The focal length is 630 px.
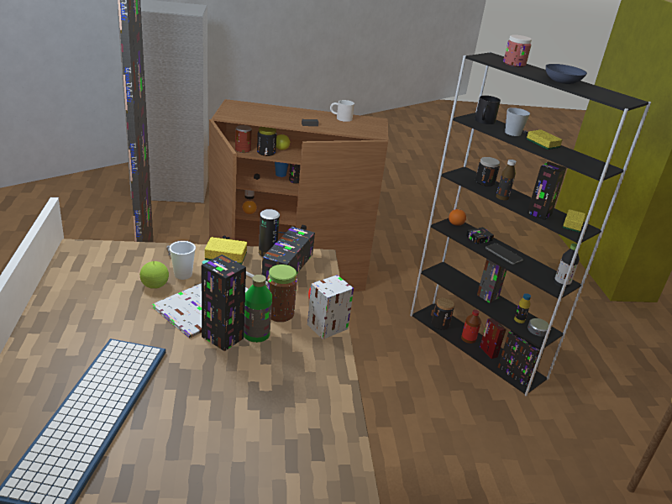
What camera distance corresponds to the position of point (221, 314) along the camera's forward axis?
1386mm

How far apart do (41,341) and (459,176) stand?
1.806 m

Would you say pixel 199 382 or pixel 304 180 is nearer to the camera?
pixel 199 382

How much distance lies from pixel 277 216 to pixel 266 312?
0.376 m

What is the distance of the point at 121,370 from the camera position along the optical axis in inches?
52.03

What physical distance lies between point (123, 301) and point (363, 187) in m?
1.525

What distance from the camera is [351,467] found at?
1.190 meters

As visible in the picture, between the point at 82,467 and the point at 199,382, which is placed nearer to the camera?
the point at 82,467

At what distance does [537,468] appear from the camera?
2325 millimetres

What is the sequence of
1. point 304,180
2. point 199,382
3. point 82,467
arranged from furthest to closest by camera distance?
point 304,180 → point 199,382 → point 82,467

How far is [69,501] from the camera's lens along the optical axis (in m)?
1.051

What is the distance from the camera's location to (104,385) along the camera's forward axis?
128.0 cm

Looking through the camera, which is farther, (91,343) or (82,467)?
(91,343)

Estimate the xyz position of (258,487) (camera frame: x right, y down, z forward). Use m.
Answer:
(-0.139, 0.422, 1.130)

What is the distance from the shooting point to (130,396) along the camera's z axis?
1265mm

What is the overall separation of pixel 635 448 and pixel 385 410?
0.984m

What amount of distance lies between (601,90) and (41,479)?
2.037m

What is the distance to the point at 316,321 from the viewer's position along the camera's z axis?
1507mm

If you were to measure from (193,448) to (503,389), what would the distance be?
5.879 feet

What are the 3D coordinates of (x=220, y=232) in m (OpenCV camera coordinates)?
(-0.525, -0.090, 2.863)

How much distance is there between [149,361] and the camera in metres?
1.354

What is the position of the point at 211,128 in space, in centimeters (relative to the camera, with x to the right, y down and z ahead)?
(-54.9, -54.5, 277.2)

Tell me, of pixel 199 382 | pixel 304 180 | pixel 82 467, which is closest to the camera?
pixel 82 467
